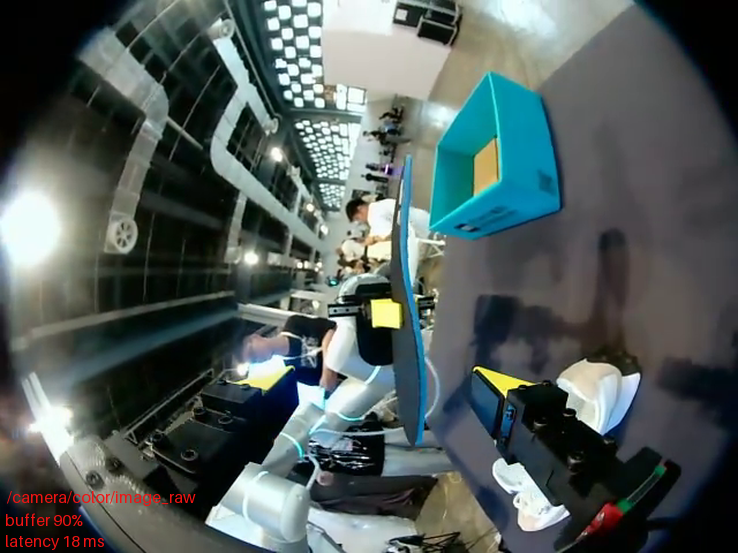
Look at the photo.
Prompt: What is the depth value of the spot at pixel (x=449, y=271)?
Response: 0.84 meters.

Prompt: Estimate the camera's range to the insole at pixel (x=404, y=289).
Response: 0.19 meters.

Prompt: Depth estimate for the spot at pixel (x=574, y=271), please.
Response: 0.30 meters.

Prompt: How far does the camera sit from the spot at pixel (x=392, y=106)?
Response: 5.81 meters.

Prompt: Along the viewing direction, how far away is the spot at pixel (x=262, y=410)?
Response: 0.07 meters.

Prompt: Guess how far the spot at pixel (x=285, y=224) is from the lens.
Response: 7.33 meters.

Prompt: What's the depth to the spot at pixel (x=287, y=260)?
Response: 7.45 meters.

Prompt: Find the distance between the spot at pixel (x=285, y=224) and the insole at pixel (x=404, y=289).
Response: 8.10 meters.

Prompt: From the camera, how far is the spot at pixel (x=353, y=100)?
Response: 5.64 meters.

